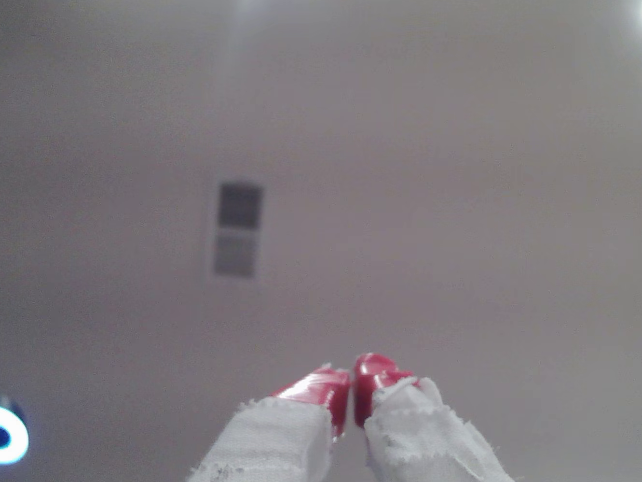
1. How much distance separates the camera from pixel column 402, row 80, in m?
0.874
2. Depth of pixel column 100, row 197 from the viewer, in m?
0.911
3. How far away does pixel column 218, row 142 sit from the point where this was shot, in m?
0.895
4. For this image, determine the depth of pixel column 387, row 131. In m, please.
0.890
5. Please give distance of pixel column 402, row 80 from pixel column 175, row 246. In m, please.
0.438
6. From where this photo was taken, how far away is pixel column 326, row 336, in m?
0.953
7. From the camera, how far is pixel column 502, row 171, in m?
0.892
